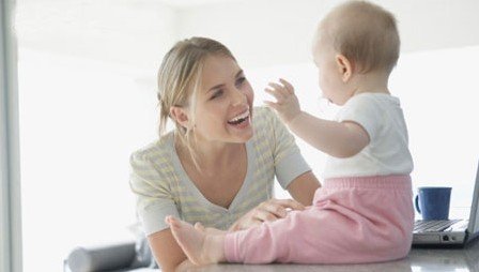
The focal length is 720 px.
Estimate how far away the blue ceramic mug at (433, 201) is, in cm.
163.2
